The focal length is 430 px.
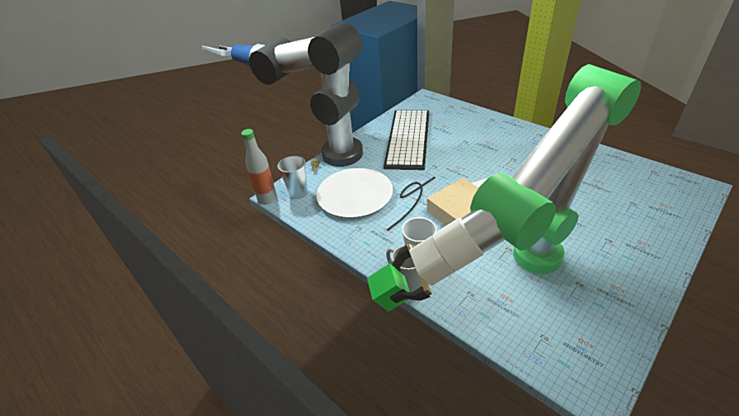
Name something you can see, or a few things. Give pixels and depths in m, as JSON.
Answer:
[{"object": "bottle", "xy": [258, 170], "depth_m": 1.182}, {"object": "cup", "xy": [294, 177], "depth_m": 1.208}, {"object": "plate", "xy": [354, 192], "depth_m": 1.268}]

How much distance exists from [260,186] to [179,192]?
4.687 feet

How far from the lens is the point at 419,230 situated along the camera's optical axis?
1026 millimetres

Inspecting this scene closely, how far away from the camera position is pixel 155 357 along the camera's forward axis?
164.0 centimetres

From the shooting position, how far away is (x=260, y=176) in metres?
1.195

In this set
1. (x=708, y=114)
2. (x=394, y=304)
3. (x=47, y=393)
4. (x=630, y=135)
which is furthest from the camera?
(x=630, y=135)

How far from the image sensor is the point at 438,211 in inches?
44.89

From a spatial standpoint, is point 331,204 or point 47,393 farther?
point 47,393

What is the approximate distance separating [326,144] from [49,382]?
1.378 m

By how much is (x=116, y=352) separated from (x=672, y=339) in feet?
6.868

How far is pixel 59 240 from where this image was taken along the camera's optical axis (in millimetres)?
2192

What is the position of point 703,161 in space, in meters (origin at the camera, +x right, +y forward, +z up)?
(1.782, 2.273, 0.249)

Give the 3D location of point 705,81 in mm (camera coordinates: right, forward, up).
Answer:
(1747, 2212, 658)

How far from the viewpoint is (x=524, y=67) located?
79.60 inches

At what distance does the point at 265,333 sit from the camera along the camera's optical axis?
1682mm

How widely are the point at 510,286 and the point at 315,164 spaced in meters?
0.709

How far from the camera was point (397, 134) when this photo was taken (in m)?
1.468
